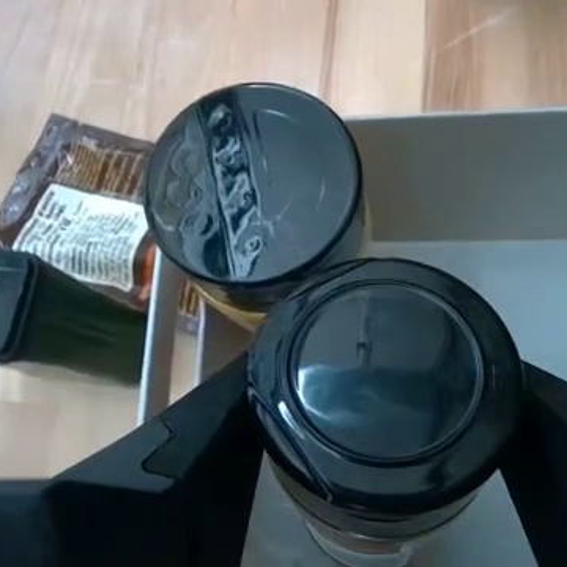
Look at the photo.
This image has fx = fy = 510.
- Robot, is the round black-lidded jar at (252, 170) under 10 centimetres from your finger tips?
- Yes
